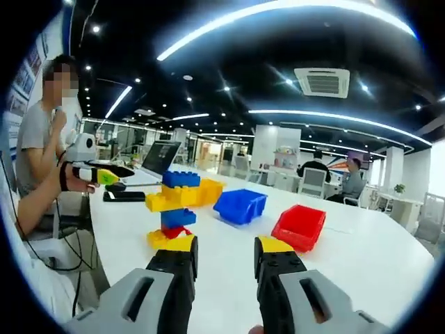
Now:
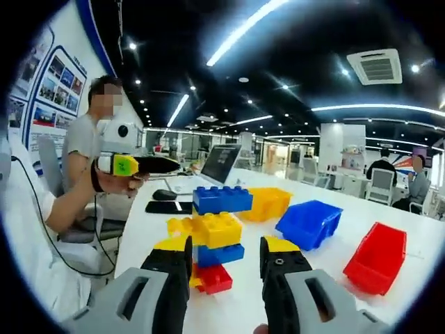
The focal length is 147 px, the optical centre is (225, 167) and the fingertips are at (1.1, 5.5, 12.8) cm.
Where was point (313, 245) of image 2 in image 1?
[245, 221]
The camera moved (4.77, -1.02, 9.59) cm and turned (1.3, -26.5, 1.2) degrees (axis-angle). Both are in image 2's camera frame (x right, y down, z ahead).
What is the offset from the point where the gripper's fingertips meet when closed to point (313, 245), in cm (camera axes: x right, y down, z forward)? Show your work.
Same point in image 1: (245, 221)
Lens distortion: too large to triangulate
Depth ≈ 25.8 cm
Right of the camera ≈ 20.3 cm
Down from the camera ≈ 18.0 cm
From the fingertips = (right, down, depth) − fingertips = (20.3, 18.0, 25.8) − (1.1, 5.5, 12.8) = (19.2, 12.5, 13.0) cm
Is that point where the fingertips would close? no
